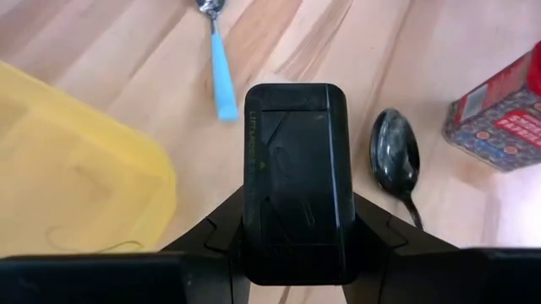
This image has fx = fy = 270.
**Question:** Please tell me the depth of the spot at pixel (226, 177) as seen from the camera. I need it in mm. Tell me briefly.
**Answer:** Roughly 200 mm.

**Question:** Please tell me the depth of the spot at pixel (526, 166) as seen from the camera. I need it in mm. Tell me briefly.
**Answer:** Roughly 209 mm.

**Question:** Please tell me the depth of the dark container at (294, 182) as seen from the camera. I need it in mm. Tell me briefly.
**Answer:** Roughly 76 mm.

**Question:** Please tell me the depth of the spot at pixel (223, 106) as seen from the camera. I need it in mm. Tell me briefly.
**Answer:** Roughly 201 mm.

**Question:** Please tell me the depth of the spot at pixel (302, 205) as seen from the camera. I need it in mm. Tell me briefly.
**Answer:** Roughly 74 mm.

